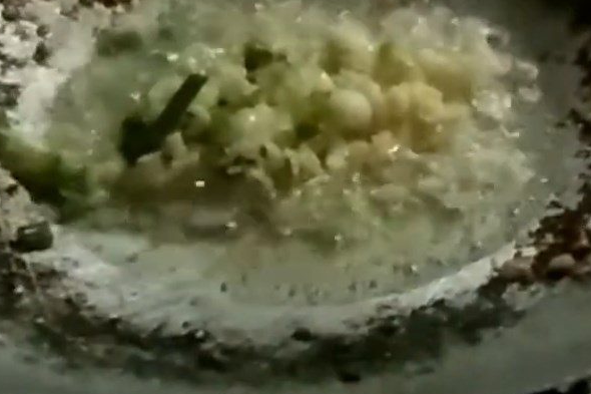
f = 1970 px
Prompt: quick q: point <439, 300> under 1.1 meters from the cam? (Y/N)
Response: Y

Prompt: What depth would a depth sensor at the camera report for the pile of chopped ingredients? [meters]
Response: 0.519 meters

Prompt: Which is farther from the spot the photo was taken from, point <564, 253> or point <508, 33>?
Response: point <508, 33>

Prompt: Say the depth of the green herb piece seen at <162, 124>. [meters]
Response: 0.517 meters

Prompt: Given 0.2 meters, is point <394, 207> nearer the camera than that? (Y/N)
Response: N

